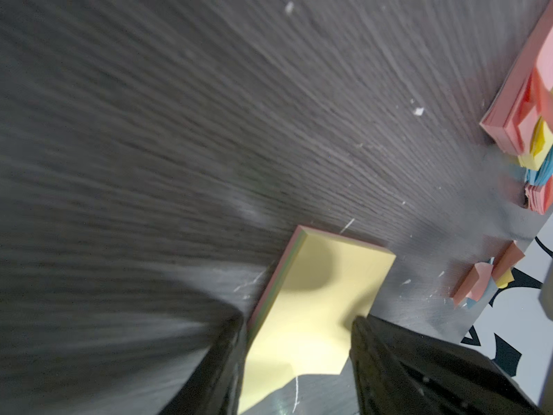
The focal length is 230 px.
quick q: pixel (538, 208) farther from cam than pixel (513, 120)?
yep
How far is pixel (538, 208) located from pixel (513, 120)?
257 mm
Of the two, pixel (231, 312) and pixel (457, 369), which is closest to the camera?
pixel (231, 312)
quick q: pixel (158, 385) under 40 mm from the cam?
nope
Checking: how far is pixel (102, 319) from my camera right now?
68 mm
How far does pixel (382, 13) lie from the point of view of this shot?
66 mm
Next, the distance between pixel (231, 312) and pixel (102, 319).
40 mm
